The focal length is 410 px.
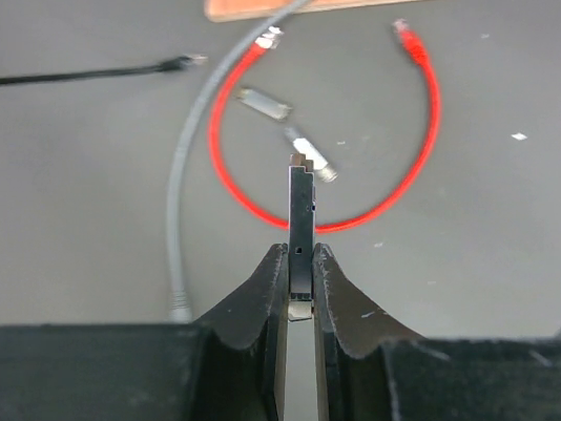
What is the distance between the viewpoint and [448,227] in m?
0.327

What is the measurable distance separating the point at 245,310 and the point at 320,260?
43 mm

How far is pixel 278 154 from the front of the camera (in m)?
0.367

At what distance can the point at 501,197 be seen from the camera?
0.319m

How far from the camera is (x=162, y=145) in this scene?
15.67 inches

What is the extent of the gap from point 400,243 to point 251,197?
136 mm

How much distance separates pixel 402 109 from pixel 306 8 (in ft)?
0.421

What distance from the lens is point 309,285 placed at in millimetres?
133

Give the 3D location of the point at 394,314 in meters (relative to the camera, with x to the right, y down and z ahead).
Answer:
(0.093, 0.085, 0.333)

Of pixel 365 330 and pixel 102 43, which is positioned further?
pixel 102 43

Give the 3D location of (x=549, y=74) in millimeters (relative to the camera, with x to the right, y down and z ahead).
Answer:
(217, -110, 315)

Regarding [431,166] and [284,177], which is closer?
[431,166]

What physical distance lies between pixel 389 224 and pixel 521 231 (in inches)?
4.03

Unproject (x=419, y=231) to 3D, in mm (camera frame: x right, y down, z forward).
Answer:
(114, 17, 333)

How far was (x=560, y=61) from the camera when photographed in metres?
0.314

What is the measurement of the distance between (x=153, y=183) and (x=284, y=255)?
295 mm

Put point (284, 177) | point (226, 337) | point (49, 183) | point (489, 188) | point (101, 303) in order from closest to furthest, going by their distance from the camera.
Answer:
point (226, 337), point (489, 188), point (284, 177), point (101, 303), point (49, 183)

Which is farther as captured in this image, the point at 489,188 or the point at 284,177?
the point at 284,177

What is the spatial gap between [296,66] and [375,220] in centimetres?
15.6

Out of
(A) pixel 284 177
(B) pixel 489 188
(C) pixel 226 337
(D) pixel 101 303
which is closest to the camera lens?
(C) pixel 226 337

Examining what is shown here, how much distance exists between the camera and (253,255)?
1.202ft

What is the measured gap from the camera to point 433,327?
1.066 feet

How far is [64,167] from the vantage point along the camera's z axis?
425 millimetres
